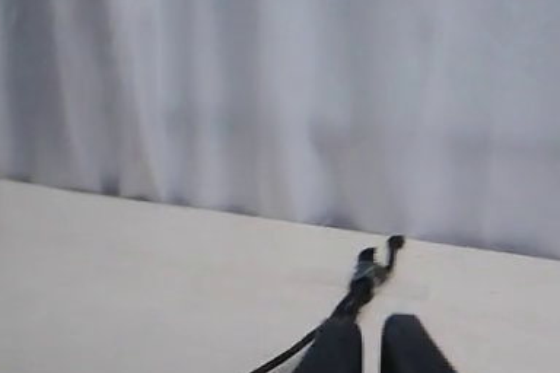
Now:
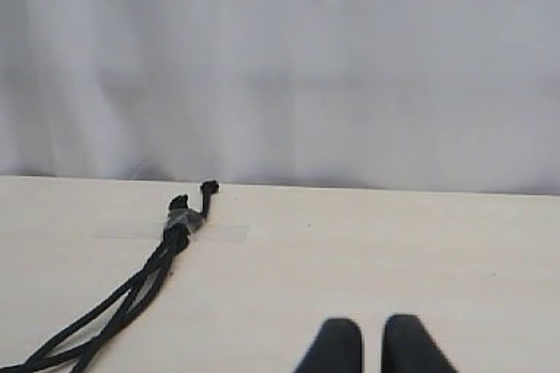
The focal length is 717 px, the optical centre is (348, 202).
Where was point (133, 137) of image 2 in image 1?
[330, 186]
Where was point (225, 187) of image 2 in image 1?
[410, 243]
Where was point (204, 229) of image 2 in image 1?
[388, 284]
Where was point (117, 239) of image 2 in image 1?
[307, 285]
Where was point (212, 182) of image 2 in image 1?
[398, 237]
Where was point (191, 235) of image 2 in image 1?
[376, 288]
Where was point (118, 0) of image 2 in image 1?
[333, 60]
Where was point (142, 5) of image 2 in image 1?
[354, 65]
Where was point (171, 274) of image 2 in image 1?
[355, 327]
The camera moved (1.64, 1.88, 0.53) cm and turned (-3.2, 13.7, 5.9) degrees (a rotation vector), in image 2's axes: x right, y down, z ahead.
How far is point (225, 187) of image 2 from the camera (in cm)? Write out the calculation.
In image 1: (410, 243)
Lens distortion: small
With the camera's turn undone = (410, 243) rotated by (3.2, -13.7, -5.9) degrees = (240, 205)
Disparity in y = 205 - 187 = 18 px
Pixels from centre = 205 - 202 = 3 px
Depth = (focal length · move down - pixels from centre · move ahead) / disparity = (717 · 1.88 - 3 · 0.53) / 18 = (1347.96 - 1.59) / 18 = 1346.37 / 18 = 74.8 cm
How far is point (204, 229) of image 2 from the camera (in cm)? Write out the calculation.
In image 1: (388, 284)
Lens distortion: small
With the camera's turn undone = (388, 284) rotated by (3.2, -13.7, -5.9) degrees = (222, 249)
Disparity in y = 249 - 229 = 20 px
Pixels from centre = 249 - 202 = 47 px
Depth = (focal length · move down - pixels from centre · move ahead) / disparity = (717 · 1.88 - 47 · 0.53) / 20 = (1347.96 - 24.91) / 20 = 1323.05 / 20 = 66.2 cm
